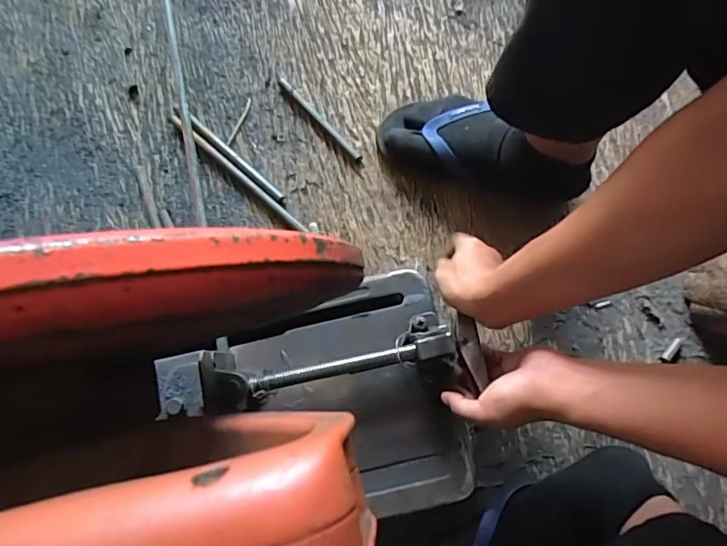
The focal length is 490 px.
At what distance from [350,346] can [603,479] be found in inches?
11.97

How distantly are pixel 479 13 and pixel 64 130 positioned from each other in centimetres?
58.3

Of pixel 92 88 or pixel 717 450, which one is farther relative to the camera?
pixel 92 88

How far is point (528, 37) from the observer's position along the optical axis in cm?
38.7

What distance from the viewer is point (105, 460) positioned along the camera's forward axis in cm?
22.2

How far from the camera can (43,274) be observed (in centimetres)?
15.2

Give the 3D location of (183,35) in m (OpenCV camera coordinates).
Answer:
(-0.246, -0.323, 0.674)

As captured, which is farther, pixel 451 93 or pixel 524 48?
pixel 451 93

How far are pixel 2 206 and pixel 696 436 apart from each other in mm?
782

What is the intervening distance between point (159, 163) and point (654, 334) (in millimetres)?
665

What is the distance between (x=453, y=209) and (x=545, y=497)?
1.145 ft

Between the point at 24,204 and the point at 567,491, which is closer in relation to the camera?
the point at 567,491

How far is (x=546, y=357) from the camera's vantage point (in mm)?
416

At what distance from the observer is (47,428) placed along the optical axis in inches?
8.92

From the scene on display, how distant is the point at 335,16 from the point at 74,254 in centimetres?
63.1

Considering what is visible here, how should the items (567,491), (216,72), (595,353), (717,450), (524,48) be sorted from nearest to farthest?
(717,450), (524,48), (567,491), (595,353), (216,72)

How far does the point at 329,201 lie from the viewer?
0.639 meters

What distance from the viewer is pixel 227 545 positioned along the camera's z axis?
0.100m

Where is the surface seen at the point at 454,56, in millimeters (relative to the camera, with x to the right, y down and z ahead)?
(124, -295, 676)

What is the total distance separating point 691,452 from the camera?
0.329 m

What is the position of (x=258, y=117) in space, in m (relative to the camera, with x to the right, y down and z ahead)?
(-0.140, -0.207, 0.658)

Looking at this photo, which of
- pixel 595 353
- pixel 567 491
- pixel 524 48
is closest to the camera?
pixel 524 48

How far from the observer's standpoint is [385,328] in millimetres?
544
